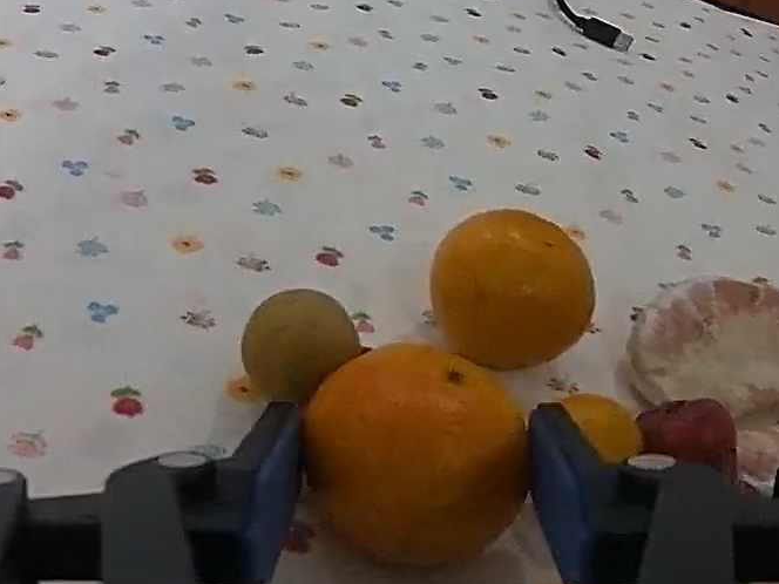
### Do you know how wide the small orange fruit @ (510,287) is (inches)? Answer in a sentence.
The true width of the small orange fruit @ (510,287) is 1.5 in.

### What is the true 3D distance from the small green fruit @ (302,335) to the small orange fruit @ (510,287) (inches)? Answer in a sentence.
The real-world distance between the small green fruit @ (302,335) and the small orange fruit @ (510,287) is approximately 2.0 in.

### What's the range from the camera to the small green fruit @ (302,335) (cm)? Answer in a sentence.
The camera is separated from the small green fruit @ (302,335) by 17.2 cm.

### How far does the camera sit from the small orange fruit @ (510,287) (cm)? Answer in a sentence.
The depth of the small orange fruit @ (510,287) is 19.6 cm.

